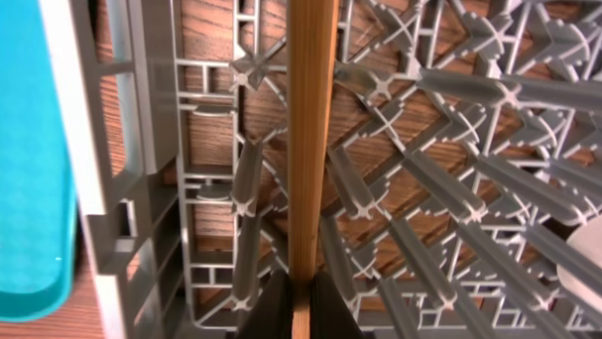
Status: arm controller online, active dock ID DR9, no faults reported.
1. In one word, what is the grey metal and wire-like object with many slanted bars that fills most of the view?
Rack
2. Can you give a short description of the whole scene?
A long, thin wooden stick is held by a dark gripper at the bottom of the view. Behind it, a grey rack with many slanted bars rests on a brown wood-grain surface, and part of a bright blue object shows at the left.
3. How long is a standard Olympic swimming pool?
A standard Olympic swimming pool is 50 metres long.
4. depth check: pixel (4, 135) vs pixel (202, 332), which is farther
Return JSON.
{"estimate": "pixel (202, 332)"}
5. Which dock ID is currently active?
The active dock ID is DR9.
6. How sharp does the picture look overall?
Slightly soft and blurry
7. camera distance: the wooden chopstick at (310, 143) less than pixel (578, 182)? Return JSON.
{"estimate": true}
